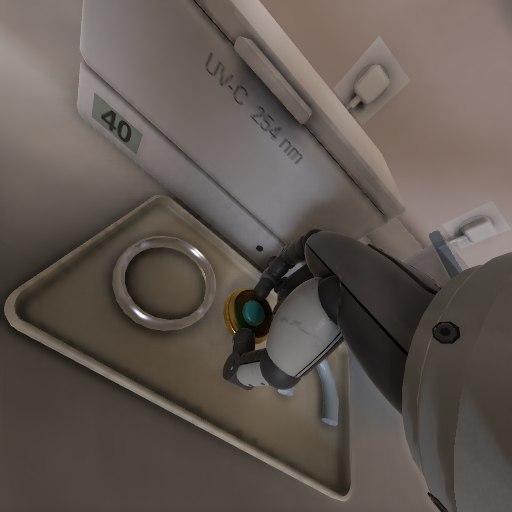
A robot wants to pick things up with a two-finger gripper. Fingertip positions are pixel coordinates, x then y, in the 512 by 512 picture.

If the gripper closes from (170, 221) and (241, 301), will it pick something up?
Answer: No

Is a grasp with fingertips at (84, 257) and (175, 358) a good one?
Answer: No

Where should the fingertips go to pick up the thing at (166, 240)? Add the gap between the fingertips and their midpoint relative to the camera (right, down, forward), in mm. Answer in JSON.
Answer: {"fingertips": [[134, 232], [199, 341]], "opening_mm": 88, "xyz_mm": [-61, 20, 146]}

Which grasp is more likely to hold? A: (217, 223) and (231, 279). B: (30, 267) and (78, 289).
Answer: B

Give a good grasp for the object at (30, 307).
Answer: [[197, 459], [220, 399]]

